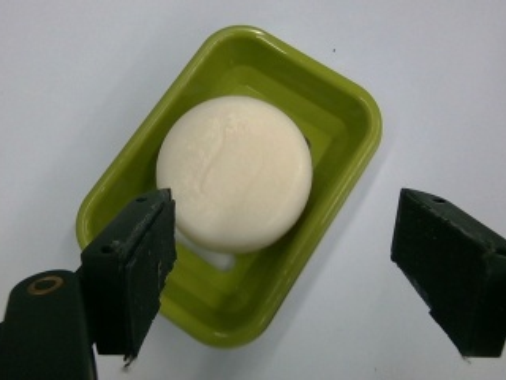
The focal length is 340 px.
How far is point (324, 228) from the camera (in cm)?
14.6
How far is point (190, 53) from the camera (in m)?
0.20
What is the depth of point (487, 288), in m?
0.07
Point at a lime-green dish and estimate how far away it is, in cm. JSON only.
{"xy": [220, 304], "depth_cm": 15.7}
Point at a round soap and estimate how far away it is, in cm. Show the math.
Pixel: (234, 170)
Opposite edges: (234, 97), (234, 252)
Span in pixels = 252 − 97 = 155 px
True span ≈ 6.3 cm
Depth = focal length × true span / span in pixels = 340 × 6.3 / 155 = 13.8 cm
